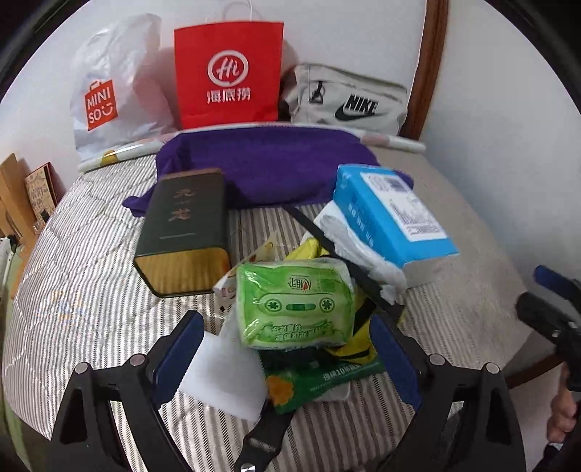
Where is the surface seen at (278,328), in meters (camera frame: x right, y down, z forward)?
(-0.005, 0.045, 0.128)

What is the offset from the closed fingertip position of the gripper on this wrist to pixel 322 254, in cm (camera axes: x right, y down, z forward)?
(2.8, -3.3, 3.9)

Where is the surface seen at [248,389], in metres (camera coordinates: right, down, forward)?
(-0.024, 0.088, 0.121)

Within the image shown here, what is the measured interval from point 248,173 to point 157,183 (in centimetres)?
15.0

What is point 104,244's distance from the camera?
0.219m

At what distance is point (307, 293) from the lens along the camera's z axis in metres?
0.131

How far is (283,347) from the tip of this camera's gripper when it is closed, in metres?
0.025

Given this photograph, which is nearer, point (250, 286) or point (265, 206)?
point (250, 286)

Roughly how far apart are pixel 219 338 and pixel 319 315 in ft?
0.229

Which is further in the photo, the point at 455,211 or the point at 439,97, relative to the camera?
the point at 439,97

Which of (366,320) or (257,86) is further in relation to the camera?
(257,86)

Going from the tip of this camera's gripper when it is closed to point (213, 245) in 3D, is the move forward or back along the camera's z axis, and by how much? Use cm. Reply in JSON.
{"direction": "forward", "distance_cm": 2.4}

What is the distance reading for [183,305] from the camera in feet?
0.608

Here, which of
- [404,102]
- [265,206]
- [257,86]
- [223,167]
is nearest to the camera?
[265,206]

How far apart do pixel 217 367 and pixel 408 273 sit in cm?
17.7

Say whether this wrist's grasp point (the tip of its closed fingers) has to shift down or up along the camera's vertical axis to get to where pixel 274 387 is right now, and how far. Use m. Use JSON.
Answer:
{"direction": "down", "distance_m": 0.053}

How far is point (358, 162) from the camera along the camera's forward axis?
348 mm

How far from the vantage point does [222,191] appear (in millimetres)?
201

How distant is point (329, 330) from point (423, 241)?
0.423 ft

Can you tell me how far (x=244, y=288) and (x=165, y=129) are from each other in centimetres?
46.0

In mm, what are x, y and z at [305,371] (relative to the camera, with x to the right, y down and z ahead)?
(12, 81, 136)

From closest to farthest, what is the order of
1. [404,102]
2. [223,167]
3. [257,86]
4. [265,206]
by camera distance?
[265,206] < [223,167] < [257,86] < [404,102]

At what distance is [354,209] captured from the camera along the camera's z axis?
0.793 feet

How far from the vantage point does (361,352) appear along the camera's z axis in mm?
145

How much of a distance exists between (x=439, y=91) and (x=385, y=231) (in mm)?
701

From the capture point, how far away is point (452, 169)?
0.521 meters

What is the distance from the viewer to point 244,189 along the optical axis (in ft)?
0.833
